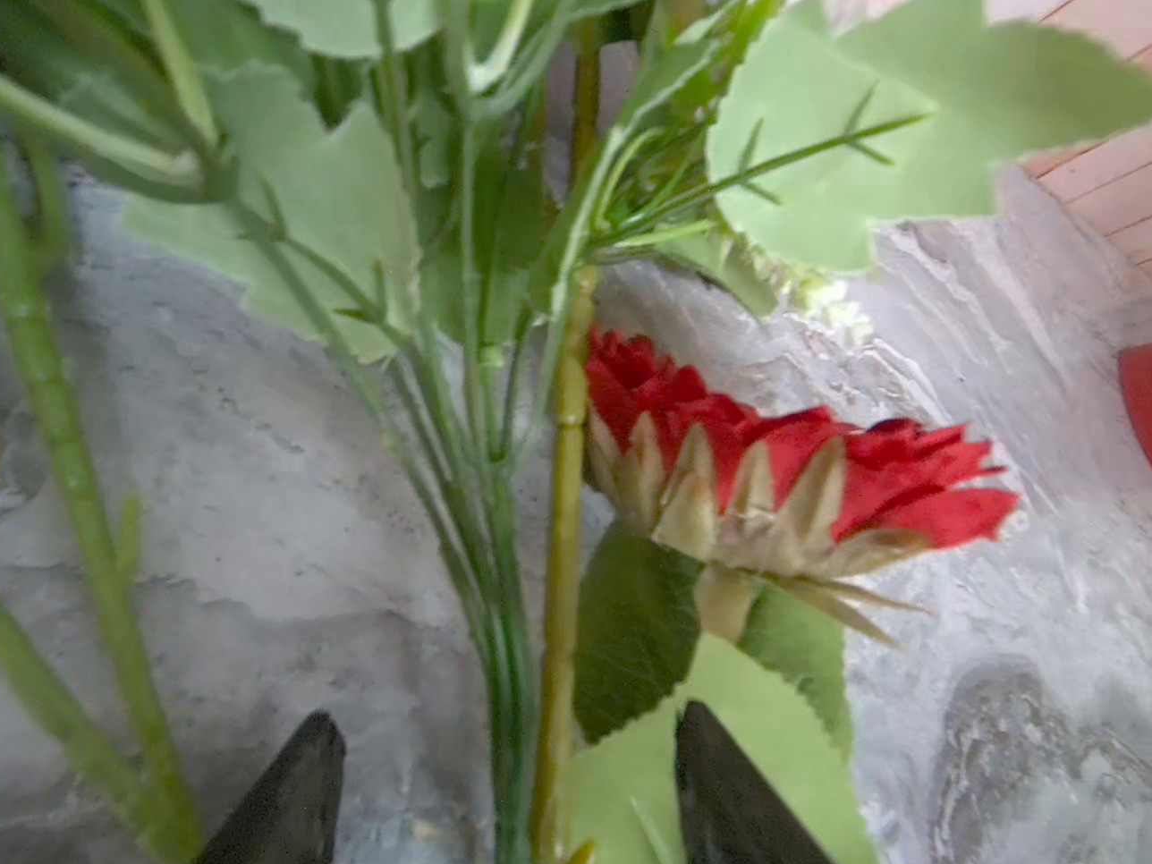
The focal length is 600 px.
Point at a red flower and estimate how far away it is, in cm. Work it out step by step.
Position in the image: (805, 499)
Edges: (760, 574), (807, 409)
Apparent size = √((807 - 760)² + (574 - 409)²) = 172 px
Real size ≈ 3.1 cm
Distance = focal length · real size / apparent size = 600 · 3.1 / 172 = 10.8 cm
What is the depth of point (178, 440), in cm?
11.4
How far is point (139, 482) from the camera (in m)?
0.110
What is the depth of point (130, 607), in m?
0.099
